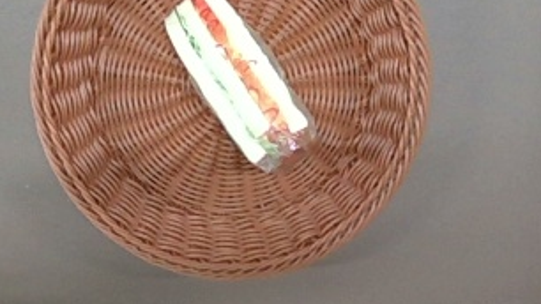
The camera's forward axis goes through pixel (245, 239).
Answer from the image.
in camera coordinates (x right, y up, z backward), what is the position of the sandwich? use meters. -0.005, 0.110, -0.460
